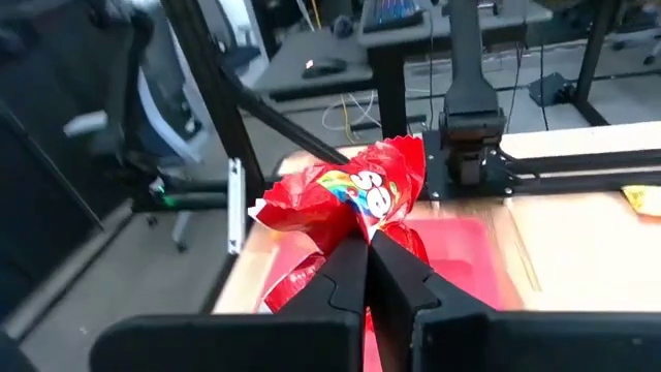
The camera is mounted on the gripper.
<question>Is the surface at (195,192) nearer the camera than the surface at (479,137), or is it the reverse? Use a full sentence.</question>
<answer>Comparing the surface at (195,192) with the surface at (479,137), the nearer to the camera is the surface at (479,137).</answer>
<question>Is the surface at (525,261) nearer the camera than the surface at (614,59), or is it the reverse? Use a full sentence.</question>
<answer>Comparing the surface at (525,261) with the surface at (614,59), the nearer to the camera is the surface at (525,261).</answer>
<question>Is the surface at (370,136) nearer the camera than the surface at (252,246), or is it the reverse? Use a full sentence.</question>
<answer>Comparing the surface at (370,136) with the surface at (252,246), the nearer to the camera is the surface at (252,246).</answer>
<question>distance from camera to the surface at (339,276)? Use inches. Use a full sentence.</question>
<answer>The surface at (339,276) lies at roughly 2.8 inches from the camera.</answer>
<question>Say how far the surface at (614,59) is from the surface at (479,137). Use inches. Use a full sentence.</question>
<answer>The segment joining the surface at (614,59) and the surface at (479,137) has a length of 128.8 inches.</answer>
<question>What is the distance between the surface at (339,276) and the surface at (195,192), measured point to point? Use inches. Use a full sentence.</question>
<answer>Going straight from the surface at (339,276) to the surface at (195,192) covers 26.1 inches.</answer>
